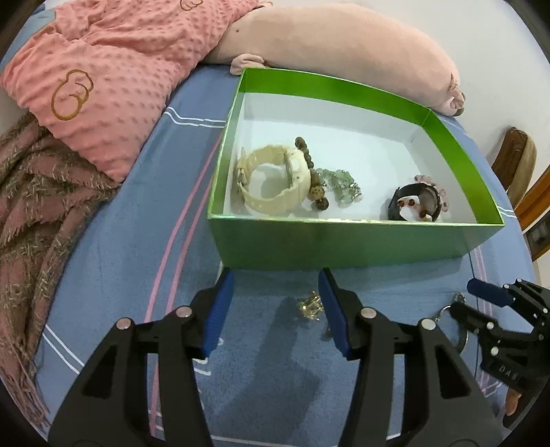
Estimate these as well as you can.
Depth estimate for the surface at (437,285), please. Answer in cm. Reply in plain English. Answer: The surface at (437,285) lies at roughly 15.9cm from the camera.
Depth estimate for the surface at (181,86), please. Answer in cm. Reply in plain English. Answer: The surface at (181,86) lies at roughly 28.9cm from the camera.
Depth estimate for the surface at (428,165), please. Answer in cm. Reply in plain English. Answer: The surface at (428,165) lies at roughly 24.7cm from the camera.
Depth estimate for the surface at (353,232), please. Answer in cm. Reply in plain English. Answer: The surface at (353,232) lies at roughly 10.7cm from the camera.
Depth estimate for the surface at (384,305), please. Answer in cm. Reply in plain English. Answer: The surface at (384,305) lies at roughly 14.7cm from the camera.
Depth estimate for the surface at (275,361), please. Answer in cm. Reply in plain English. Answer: The surface at (275,361) lies at roughly 12.0cm from the camera.
